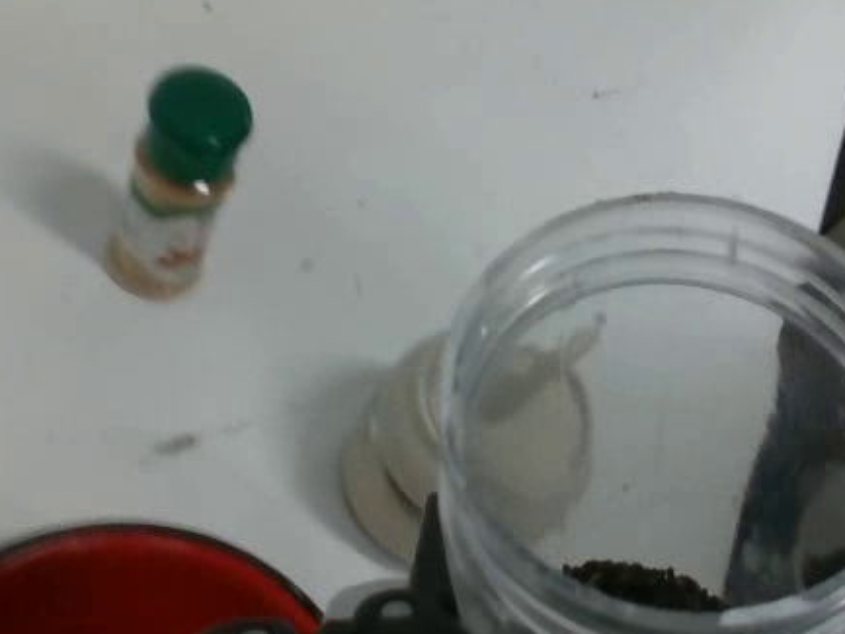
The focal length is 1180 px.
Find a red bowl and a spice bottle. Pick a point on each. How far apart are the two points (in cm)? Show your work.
Red bowl: at (80, 603), depth: about 37.5 cm
Spice bottle: at (192, 139), depth: about 40.1 cm
Difference across the image: about 15.6 cm
Depth difference = 40.1 - 37.5 = 2.6 cm
Total distance = sqrt(difference across the image^2 + depth difference^2) = sqrt(15.6^2 + 2.6^2) = 15.8 cm
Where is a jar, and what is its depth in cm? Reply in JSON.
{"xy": [748, 311], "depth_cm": 18.6}
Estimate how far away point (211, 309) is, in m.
0.487
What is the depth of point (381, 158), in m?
0.562
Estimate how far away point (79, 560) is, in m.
0.363
